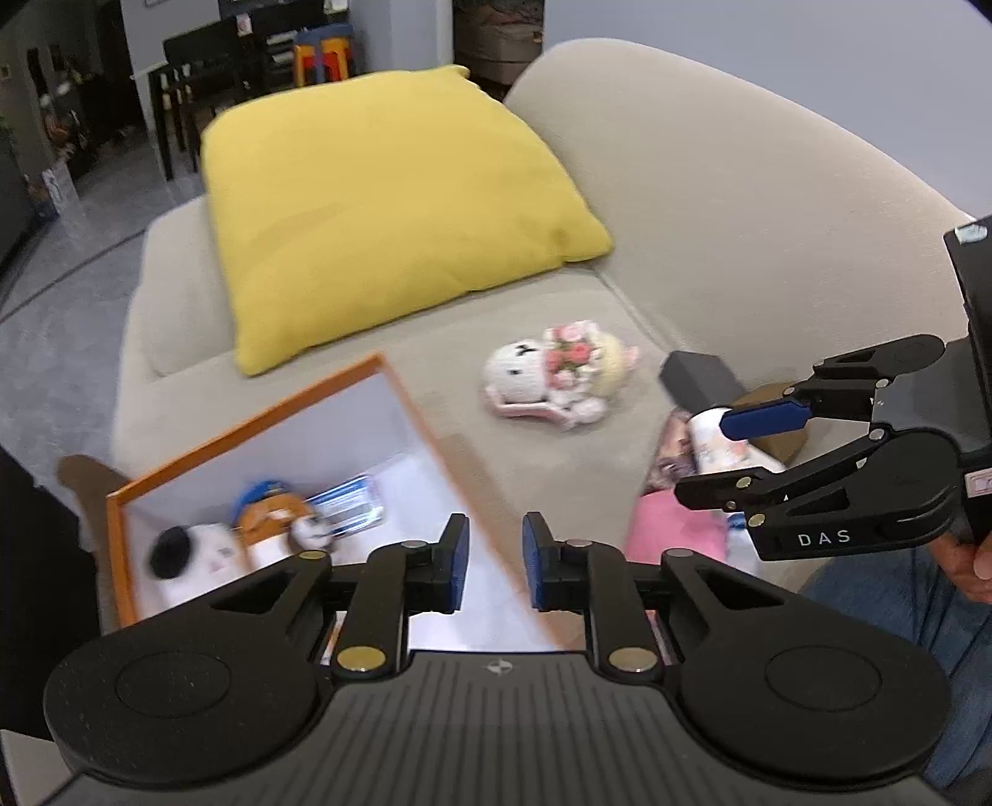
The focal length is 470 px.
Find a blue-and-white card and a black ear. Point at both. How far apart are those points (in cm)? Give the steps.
Blue-and-white card: at (351, 503), depth ≈ 33.1 cm
Black ear: at (172, 553), depth ≈ 21.7 cm
Offset across the image ≈ 8.5 cm
Depth offset = 33.1 - 21.7 = 11.4 cm
Distance = sqrt(offset across the image^2 + depth offset^2) = sqrt(8.5^2 + 11.4^2) = 14.2 cm
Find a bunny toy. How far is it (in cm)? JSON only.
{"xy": [555, 376], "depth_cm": 36.1}
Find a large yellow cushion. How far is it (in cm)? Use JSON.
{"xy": [379, 205], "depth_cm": 42.7}
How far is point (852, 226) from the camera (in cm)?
28.6
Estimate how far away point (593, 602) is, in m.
0.077
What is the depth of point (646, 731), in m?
0.046
